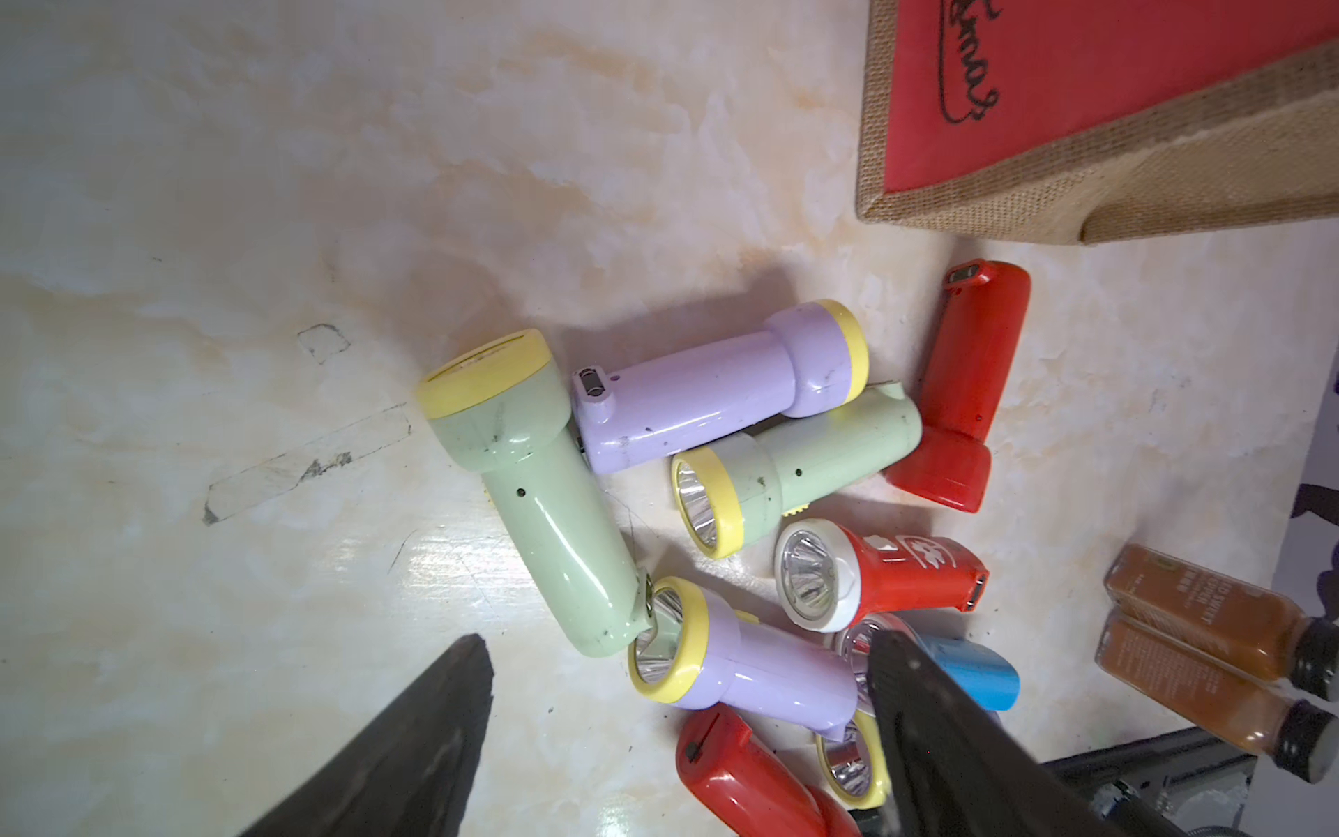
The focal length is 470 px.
If the robot grabbed the red flashlight at pixel column 946, row 469 when it meant to grab the lilac flashlight at pixel column 657, row 408, did it err to the left or right? right
To carry the red flashlight at pixel column 946, row 469 over to the lilac flashlight at pixel column 657, row 408, should the arm head toward the left side of the frame? yes
